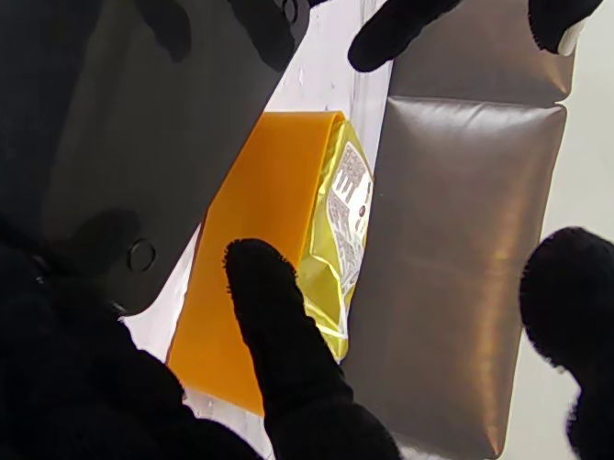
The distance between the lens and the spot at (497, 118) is 23.2 inches.
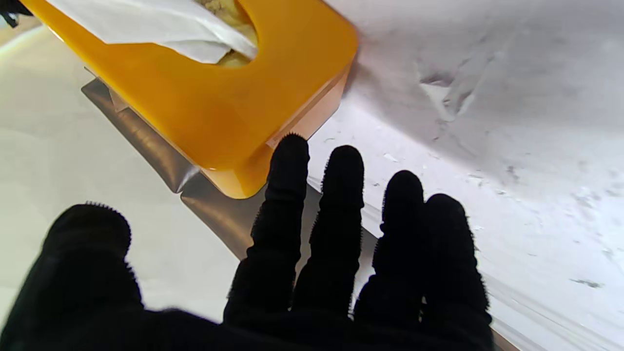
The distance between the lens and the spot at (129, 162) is 21.3 inches.
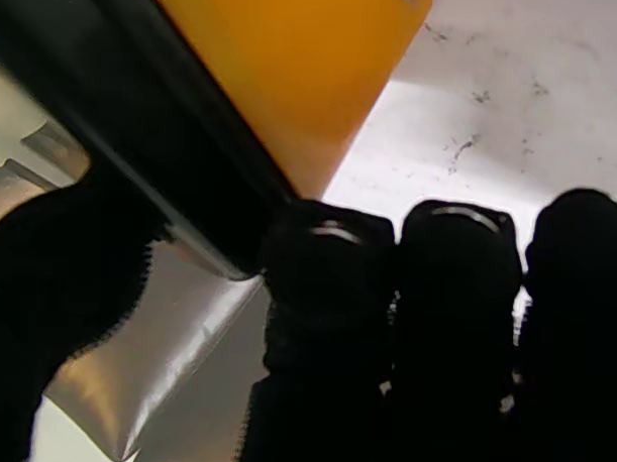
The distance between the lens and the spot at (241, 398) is 16.3 inches.
